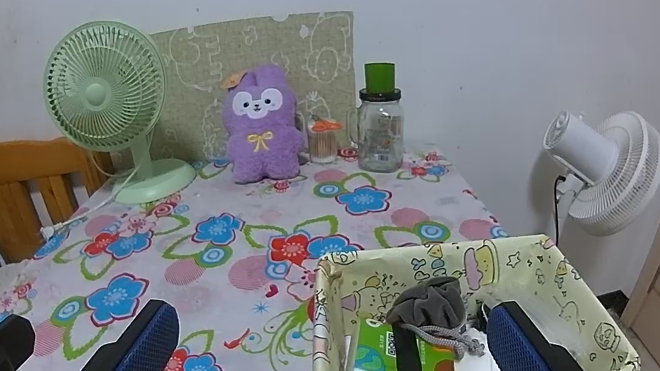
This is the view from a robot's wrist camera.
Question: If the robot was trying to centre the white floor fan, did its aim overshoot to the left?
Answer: yes

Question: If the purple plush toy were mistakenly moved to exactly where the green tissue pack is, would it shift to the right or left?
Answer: right

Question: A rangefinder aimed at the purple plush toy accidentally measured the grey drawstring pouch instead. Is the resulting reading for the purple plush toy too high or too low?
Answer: too low

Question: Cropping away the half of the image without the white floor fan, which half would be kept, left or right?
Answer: right

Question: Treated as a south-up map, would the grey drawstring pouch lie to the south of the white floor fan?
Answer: no

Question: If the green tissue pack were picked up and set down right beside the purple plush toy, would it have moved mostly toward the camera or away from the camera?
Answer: away from the camera

